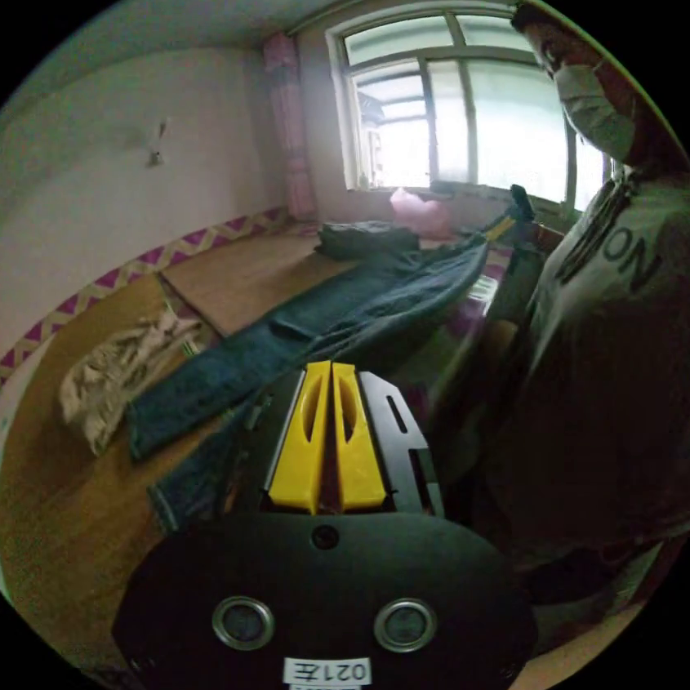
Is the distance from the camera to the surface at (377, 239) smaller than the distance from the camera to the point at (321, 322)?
nope

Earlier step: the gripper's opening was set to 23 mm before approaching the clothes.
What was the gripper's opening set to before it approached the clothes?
23 mm

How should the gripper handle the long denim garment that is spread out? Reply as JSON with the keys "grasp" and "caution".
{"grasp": "pinch the fabric firmly at an edge, such as a leg hem or the waistband", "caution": "move slowly and keep the legs flat so they don't twist or bunch up"}

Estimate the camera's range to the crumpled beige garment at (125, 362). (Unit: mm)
I'd estimate 411 mm.

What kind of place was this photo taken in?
A room by a window

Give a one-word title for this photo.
Laundry

